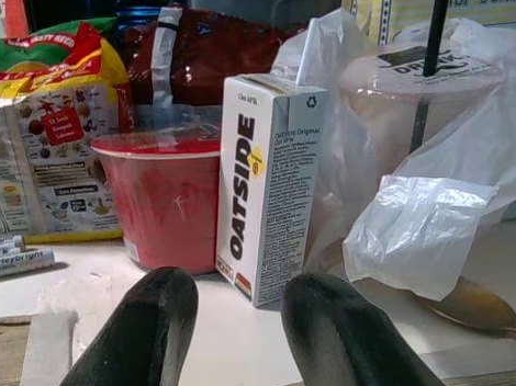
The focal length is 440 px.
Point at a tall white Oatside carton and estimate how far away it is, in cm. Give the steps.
Position in the image: (269, 182)
Edges: (250, 300), (277, 79)
Apparent span = √((277 − 250)² + (300 − 79)²) = 223 px
Physical span ≈ 12.4 cm
Depth = focal length × physical span / apparent span = 440 × 12.4 / 223 = 24.5 cm
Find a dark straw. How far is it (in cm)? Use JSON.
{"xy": [436, 30], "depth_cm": 21.1}
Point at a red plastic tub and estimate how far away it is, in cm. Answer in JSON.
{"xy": [167, 211], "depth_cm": 28.1}
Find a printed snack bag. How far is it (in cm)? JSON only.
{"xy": [30, 150], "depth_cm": 34.0}
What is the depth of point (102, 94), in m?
0.330
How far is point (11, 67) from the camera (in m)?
0.412
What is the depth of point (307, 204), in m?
0.238
